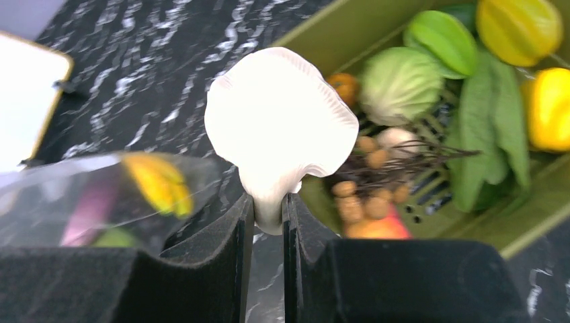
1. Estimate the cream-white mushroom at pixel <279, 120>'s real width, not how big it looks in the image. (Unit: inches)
2.4 inches
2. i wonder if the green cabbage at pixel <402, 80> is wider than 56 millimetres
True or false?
true
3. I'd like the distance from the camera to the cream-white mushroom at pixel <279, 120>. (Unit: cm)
14.1 centimetres
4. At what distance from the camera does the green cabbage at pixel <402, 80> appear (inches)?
13.1 inches
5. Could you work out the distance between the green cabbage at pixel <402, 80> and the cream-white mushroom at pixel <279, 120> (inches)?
9.7 inches
